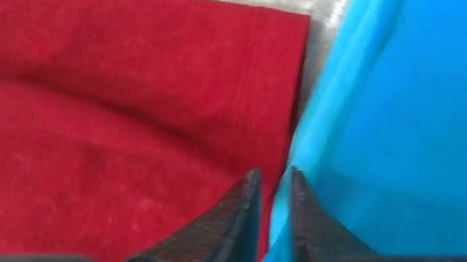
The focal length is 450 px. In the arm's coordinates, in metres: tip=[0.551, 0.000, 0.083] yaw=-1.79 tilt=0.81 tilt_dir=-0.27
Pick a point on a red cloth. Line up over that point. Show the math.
Red cloth: at (87, 116)
Going straight down, the gripper lands at: (274, 159)
Offset right in the image ≈ -0.083 m
Offset up in the image ≈ 0.019 m
Image right, in the arm's axes = (cos(yaw), sin(yaw)) = (cos(-1.79), sin(-1.79)) = (-0.217, -0.976)
Image up, in the arm's axes = (-sin(yaw), cos(yaw)) = (0.976, -0.217)
Move = offset right × image right + offset up × image up = -0.083 × (-0.217, -0.976) + 0.019 × (0.976, -0.217) = (0.037, 0.077) m
Target = tip + move = (0.551, 0.000) + (0.037, 0.077) = (0.588, 0.077) m
Length of the move = √(0.037² + 0.077²) = 0.085 m
Lined up to begin with (within 0.02 m)? 0.085 ≥ 0.02, so no
